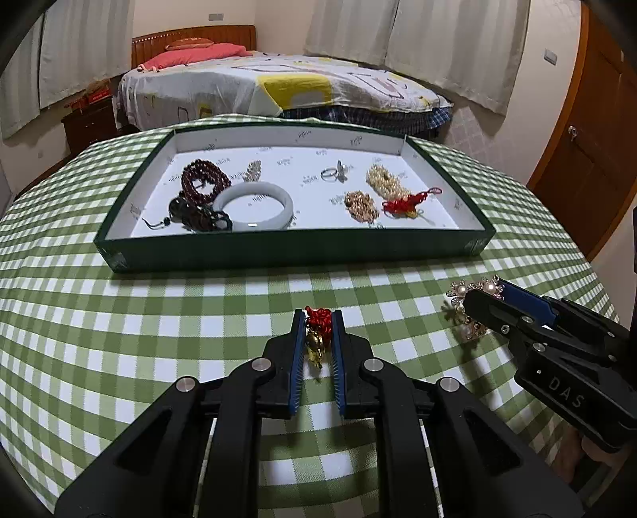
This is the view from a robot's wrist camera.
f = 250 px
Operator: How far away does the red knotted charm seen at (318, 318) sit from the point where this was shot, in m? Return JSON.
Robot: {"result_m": 0.125}
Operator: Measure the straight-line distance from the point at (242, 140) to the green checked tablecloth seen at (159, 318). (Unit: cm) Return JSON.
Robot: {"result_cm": 24.7}
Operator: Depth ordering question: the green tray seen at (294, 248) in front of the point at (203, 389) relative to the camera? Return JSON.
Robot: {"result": false}
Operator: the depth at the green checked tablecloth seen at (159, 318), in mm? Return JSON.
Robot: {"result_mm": 129}
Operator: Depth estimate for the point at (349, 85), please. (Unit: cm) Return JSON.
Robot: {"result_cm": 58.4}
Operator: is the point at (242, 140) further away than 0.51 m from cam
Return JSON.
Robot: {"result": false}
